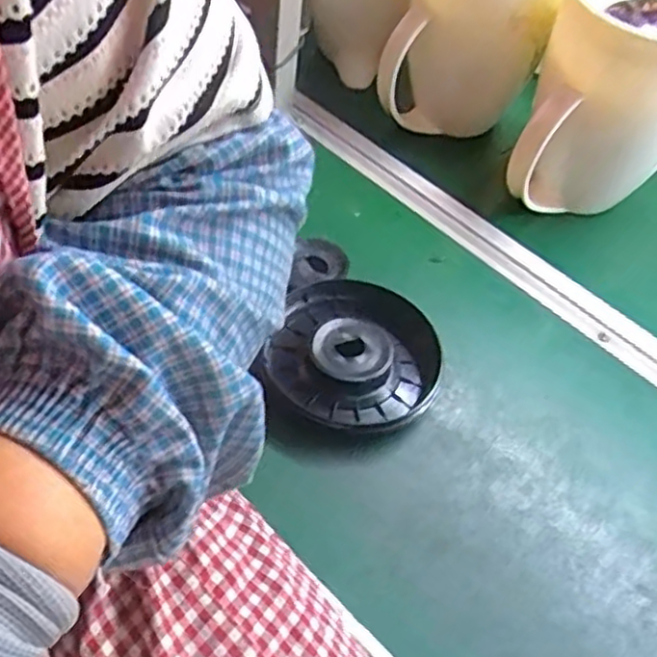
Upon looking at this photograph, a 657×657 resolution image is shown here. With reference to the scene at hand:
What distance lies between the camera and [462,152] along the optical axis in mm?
695

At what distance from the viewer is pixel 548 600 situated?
0.440m

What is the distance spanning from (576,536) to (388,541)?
0.131 m

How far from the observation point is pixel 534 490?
477 millimetres

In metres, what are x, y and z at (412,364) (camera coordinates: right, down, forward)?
(0.065, 0.029, 0.533)

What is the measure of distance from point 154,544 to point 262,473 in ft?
0.720

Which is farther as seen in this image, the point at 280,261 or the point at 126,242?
the point at 280,261

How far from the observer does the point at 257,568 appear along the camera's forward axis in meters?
0.343

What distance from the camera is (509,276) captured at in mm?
606

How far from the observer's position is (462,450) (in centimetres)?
49.7

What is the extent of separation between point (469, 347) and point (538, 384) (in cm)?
6.2

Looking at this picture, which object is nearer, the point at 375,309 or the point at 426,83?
the point at 375,309

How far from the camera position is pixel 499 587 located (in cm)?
44.2

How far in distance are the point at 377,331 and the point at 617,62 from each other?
25.9 centimetres

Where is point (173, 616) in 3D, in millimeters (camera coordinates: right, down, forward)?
(-74, 137, 307)

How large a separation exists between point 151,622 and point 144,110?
219 millimetres

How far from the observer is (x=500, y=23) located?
0.581m

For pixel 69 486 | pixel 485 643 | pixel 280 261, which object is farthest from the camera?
pixel 485 643

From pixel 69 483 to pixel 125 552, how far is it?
0.051m

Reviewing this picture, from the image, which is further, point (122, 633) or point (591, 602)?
point (591, 602)

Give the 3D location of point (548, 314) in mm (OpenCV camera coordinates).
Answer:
(187, -10, 590)

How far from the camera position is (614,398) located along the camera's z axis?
541 millimetres

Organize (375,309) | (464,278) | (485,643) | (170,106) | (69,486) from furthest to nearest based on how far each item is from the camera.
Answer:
(464,278) > (375,309) > (485,643) > (170,106) > (69,486)
